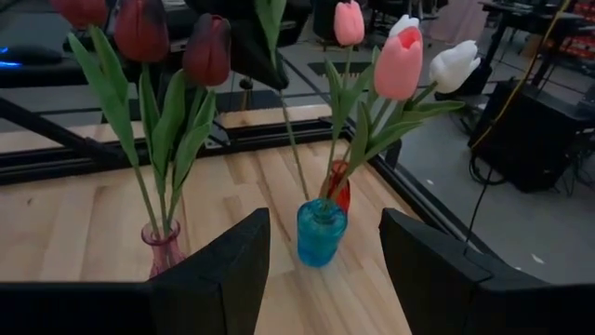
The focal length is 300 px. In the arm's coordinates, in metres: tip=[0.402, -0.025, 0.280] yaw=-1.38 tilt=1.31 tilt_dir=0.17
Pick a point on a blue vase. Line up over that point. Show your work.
Blue vase: at (321, 232)
Where the gripper would land: below the image
Offset right in the image ≈ 0.030 m
Offset up in the image ≈ 0.189 m
Image right, in the arm's axes = (cos(yaw), sin(yaw)) = (cos(-1.38), sin(-1.38)) = (0.190, -0.982)
Image up, in the arm's axes = (-sin(yaw), cos(yaw)) = (0.982, 0.190)
Move = offset right × image right + offset up × image up = 0.030 × (0.190, -0.982) + 0.189 × (0.982, 0.190) = (0.191, 0.006) m
New position = tip + move = (0.402, -0.025) + (0.191, 0.006) = (0.593, -0.019) m
Distance to move = √(0.191² + 0.006²) = 0.191 m
Already lined up (within 0.02 m)? 0.191 ≥ 0.02, so no
